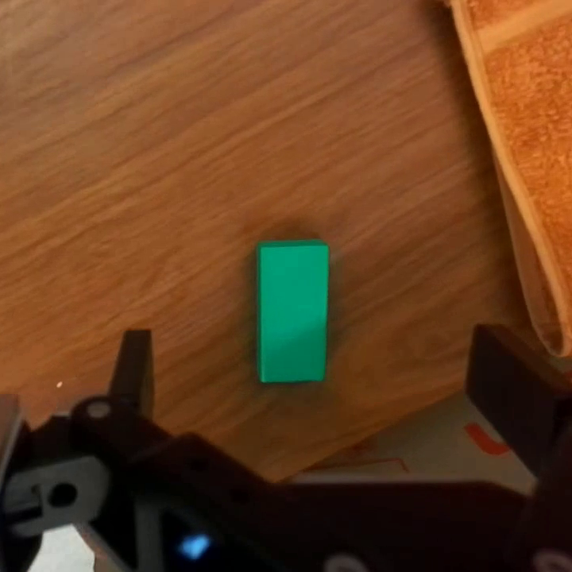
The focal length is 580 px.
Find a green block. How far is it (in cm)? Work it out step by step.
Location: (291, 259)
Opposite edges: (293, 241), (293, 381)
Size in the image = 381 - 241 = 140 px
Actual size ≈ 6.6 cm
Distance = focal length × actual size / size in the image = 580 × 6.6 / 140 = 27.3 cm
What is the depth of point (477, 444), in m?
0.263
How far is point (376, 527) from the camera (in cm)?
8.7
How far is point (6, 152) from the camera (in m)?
0.248
